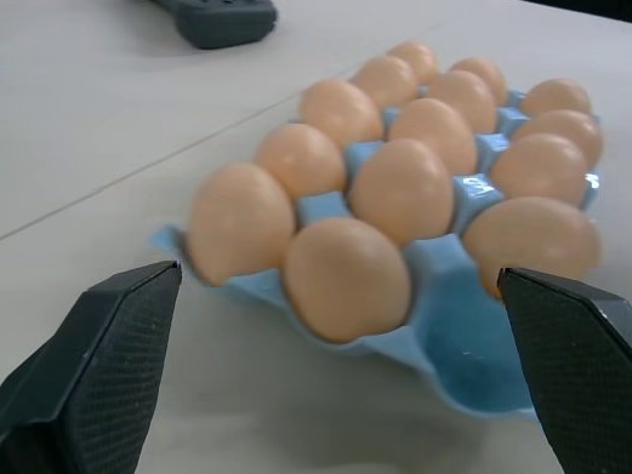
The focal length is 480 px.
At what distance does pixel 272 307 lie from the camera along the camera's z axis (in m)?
0.19

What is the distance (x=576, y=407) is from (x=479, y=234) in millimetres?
108

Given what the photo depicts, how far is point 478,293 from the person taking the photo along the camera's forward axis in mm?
165

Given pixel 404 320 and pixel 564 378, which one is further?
pixel 404 320

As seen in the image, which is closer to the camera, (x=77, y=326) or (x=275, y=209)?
(x=77, y=326)

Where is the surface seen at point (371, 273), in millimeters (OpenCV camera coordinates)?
(17, 11, 145)

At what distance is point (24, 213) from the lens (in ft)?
0.72

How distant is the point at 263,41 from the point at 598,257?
0.36 m

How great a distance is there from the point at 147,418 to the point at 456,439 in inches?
4.15

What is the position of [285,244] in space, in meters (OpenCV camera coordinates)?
(-0.011, 0.003, 0.166)

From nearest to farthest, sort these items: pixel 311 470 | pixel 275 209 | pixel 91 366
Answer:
pixel 91 366 → pixel 311 470 → pixel 275 209

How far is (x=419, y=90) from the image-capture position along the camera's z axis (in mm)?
272

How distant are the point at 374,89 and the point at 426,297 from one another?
0.14 metres

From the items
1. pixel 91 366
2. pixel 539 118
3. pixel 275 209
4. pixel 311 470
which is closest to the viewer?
pixel 91 366

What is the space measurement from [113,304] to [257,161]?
12.8 centimetres

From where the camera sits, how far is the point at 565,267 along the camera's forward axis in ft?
0.53

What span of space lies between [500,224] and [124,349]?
0.14 meters

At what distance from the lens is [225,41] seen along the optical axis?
405 mm

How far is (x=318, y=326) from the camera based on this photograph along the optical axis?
150 millimetres

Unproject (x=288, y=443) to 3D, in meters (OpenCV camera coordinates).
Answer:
(-0.009, 0.063, 0.144)

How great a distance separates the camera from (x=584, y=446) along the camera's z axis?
0.07m

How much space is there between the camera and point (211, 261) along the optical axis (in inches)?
6.49
